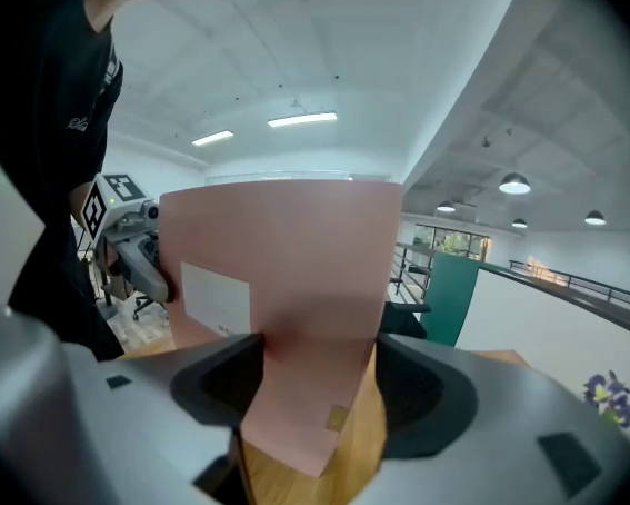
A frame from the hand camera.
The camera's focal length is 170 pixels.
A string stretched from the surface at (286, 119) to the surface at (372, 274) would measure 318 centimeters.
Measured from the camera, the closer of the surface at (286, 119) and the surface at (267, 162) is the surface at (286, 119).
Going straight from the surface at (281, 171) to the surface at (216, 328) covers 427 centimeters.
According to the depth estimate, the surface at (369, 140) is 293 centimeters from the camera.
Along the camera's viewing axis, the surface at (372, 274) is 7 centimeters out.
